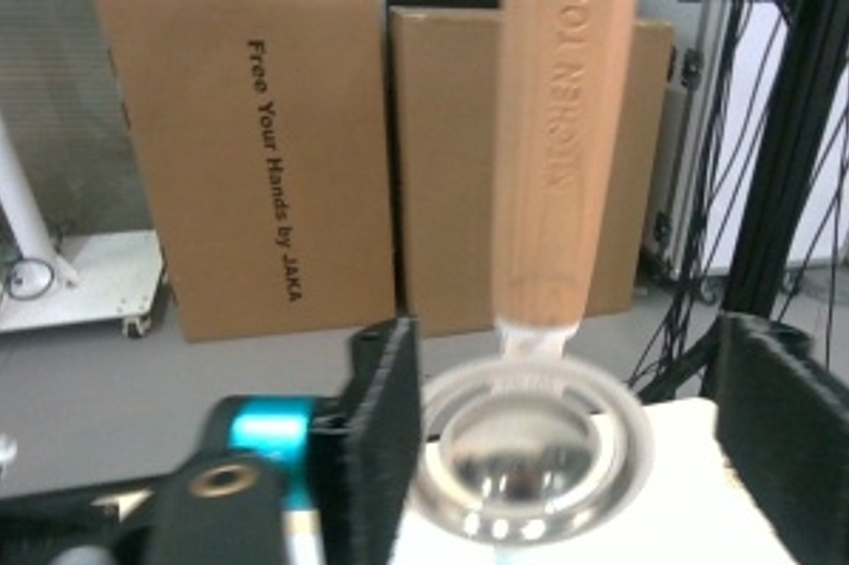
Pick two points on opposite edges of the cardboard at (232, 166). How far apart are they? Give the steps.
Actual size ≈ 61.2 cm
Opposite edges: (144, 170), (385, 160)
Size in pixels = √((385 − 144)² + (170 − 160)²) = 241 px
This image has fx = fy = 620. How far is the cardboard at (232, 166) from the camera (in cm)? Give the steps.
Depth = focal length × actual size ÷ size in pixels = 620 × 61.2 ÷ 241 = 157.4 cm
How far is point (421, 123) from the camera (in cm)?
158.8
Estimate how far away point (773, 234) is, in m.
1.207
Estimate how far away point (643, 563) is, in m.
0.443
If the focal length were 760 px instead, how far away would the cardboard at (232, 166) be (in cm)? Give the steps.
Depth = focal length × actual size ÷ size in pixels = 760 × 61.2 ÷ 241 = 193.0 cm
